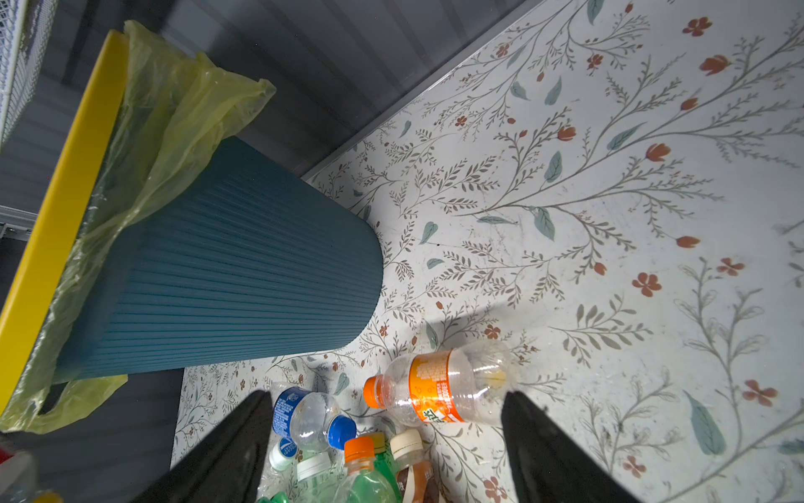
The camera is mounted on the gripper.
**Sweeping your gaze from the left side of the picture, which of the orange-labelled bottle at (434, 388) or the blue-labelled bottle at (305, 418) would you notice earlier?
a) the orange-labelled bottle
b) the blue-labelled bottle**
b)

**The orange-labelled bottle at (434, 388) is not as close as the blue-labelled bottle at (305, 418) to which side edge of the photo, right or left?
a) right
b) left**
b)

